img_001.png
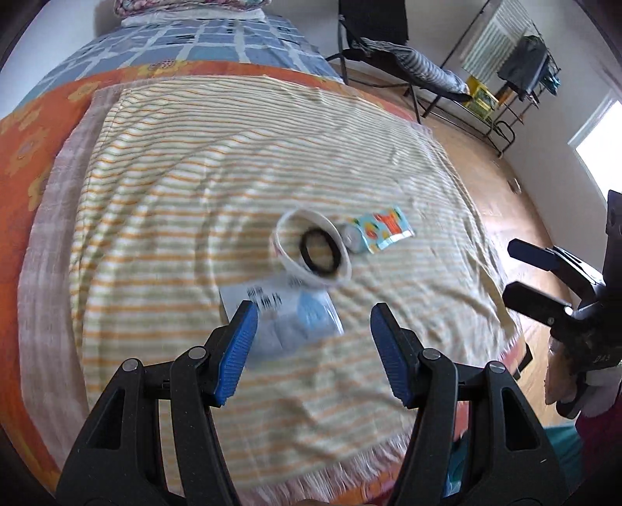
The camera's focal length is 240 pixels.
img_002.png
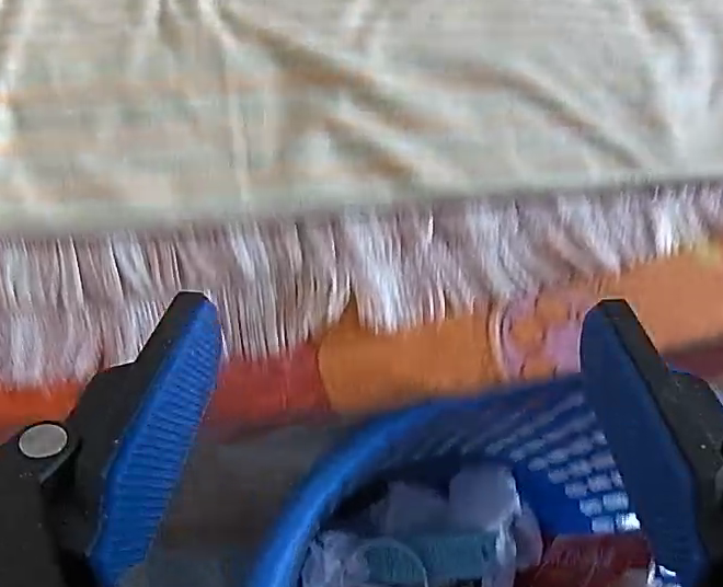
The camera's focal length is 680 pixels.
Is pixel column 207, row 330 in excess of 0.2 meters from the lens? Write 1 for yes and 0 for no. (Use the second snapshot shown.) 0
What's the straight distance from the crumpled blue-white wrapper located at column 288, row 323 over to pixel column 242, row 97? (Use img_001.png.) 0.280 meters.
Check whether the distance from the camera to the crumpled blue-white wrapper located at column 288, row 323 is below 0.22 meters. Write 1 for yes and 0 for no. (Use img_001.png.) 1
